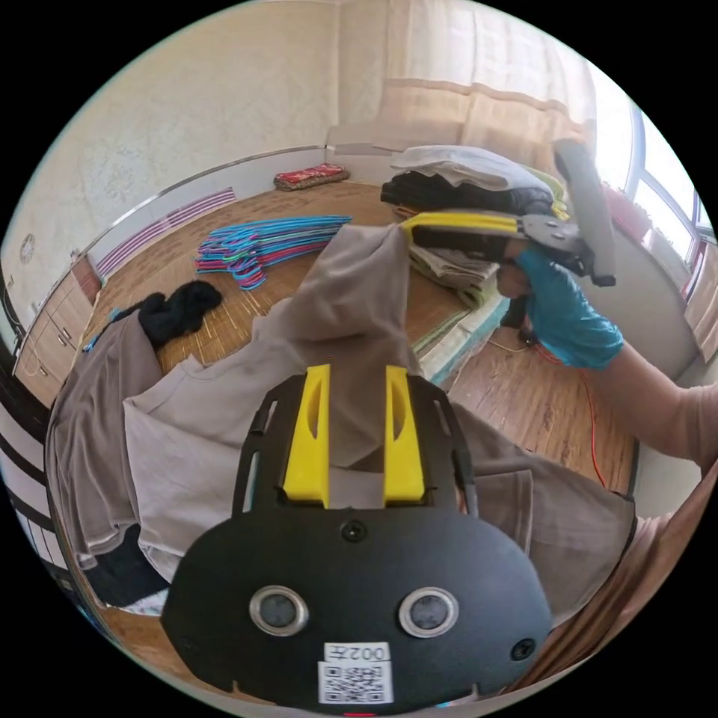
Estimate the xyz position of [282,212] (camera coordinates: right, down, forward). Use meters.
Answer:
(-0.480, -0.905, 1.015)

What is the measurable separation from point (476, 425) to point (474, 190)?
0.42m

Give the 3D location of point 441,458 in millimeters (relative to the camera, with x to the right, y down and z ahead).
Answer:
(29, 34, 70)

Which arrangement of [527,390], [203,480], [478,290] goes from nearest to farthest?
1. [203,480]
2. [478,290]
3. [527,390]

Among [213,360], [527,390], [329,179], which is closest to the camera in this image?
[213,360]

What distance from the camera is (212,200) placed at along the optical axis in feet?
4.19

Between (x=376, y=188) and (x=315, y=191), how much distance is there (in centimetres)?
49.3

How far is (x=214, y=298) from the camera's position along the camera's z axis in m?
0.45

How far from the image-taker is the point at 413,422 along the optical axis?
0.08 meters

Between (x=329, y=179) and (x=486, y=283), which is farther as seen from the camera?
(x=329, y=179)

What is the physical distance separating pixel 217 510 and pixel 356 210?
1.26m

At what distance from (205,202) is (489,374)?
263.8 cm

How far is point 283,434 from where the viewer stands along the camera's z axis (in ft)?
0.26

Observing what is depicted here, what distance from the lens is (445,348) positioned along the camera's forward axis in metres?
0.39

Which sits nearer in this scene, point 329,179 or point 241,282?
point 241,282

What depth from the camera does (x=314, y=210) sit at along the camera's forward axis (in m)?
0.98

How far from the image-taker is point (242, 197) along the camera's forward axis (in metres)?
1.45

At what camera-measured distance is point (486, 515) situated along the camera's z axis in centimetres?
18.8

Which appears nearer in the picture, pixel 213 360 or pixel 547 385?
pixel 213 360

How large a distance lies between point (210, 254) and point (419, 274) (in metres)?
0.69

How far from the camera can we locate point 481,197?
28.5 centimetres

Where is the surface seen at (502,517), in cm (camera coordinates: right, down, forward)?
(16.6, 18.2, 17.6)

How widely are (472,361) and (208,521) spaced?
4.195ft
